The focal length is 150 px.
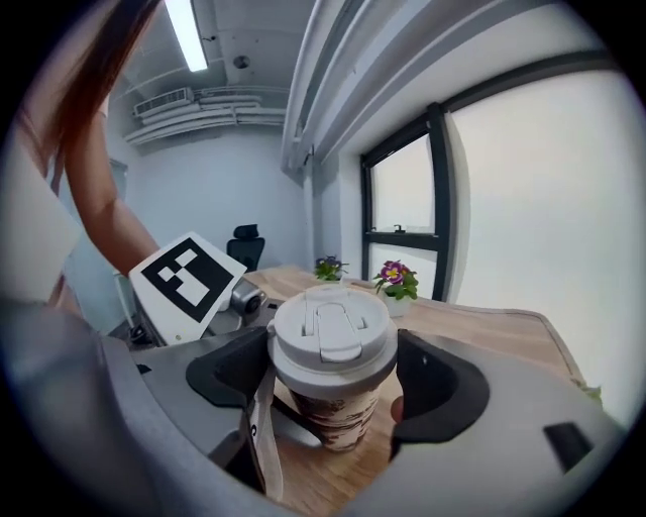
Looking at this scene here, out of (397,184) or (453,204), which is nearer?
(453,204)

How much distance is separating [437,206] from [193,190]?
3004 millimetres

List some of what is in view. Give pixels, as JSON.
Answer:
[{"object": "brown-and-white mottled cup", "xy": [338, 412]}, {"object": "white lid", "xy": [332, 339]}]

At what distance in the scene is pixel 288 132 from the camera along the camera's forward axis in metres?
1.251

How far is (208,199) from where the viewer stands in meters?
1.880

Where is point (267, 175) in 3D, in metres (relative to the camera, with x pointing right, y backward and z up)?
(-0.963, -2.123, 1.284)

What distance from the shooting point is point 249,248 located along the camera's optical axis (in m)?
1.663

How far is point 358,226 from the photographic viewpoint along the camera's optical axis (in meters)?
1.589

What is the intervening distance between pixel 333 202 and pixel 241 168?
162.8cm

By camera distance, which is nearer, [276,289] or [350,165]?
[276,289]

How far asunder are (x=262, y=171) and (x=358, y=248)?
1.905m

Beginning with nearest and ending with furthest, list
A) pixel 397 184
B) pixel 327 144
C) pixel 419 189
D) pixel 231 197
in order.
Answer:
pixel 419 189 < pixel 397 184 < pixel 327 144 < pixel 231 197

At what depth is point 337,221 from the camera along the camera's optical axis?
1.606 metres

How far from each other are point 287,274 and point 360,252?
99.2 centimetres

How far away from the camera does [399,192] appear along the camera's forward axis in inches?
45.16

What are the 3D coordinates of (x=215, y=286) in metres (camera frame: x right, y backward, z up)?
(-0.088, -0.101, -0.023)

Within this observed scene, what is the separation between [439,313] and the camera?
37.7cm

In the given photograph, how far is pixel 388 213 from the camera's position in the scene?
52.17 inches
